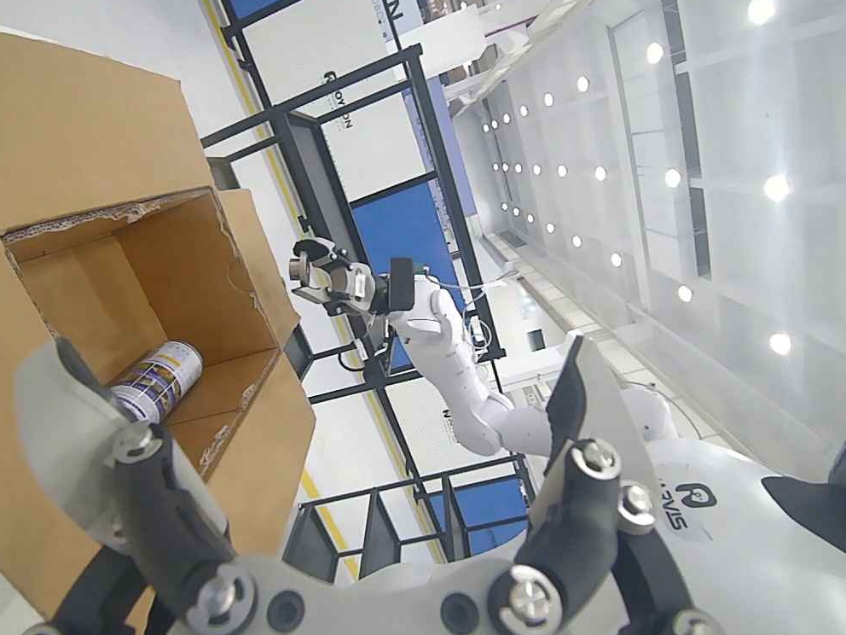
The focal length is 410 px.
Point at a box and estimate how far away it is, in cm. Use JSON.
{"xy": [42, 113], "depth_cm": 26.6}
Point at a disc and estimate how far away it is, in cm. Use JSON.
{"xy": [298, 266], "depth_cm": 53.8}
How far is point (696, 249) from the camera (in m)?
4.542
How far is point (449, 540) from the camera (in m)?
1.550
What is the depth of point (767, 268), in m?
3.884
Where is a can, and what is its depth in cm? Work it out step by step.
Pixel: (159, 378)
Opposite edges: (140, 360), (179, 400)
Apparent size = √((179 − 140)² + (400 − 360)²) = 56 px
True size ≈ 6.4 cm
Distance = focal length × true size ÷ apparent size = 410 × 6.4 ÷ 56 = 46.9 cm
